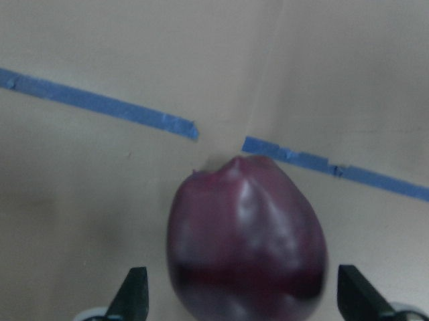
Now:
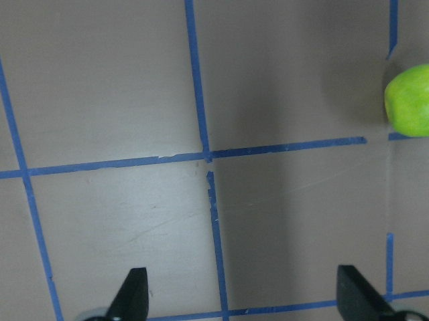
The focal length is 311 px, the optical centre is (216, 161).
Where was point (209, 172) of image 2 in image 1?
out of view
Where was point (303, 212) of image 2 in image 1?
[16, 250]
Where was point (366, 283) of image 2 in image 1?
on the gripper
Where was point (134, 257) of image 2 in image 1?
out of view
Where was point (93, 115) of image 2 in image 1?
out of view
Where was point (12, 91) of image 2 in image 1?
out of view
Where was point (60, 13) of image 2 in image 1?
out of view
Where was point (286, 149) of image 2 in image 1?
[13, 88]
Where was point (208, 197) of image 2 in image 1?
out of view
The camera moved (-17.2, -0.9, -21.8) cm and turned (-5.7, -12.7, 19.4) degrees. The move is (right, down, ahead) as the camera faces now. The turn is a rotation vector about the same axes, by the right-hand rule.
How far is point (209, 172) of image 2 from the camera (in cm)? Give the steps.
In image 1: out of view, so can't triangulate
Estimated depth ≈ 40.9 cm
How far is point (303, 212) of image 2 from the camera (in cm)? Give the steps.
In image 1: (16, 250)
Lens distortion: small
With the camera's turn undone = (16, 250) rotated by (5.7, 12.7, -19.4) degrees = (135, 254)
Parallax in x = 135 - 303 = -168 px
Pixels from centre = 135 - 216 = -81 px
Depth = (focal length · move right - pixels from centre · move ahead) / parallax = (311 · (-17.2) - (-81) · (-21.8)) / (-168) = (-5349.2 - 1765.8) / (-168) = -7115 / (-168) = 42.4 cm
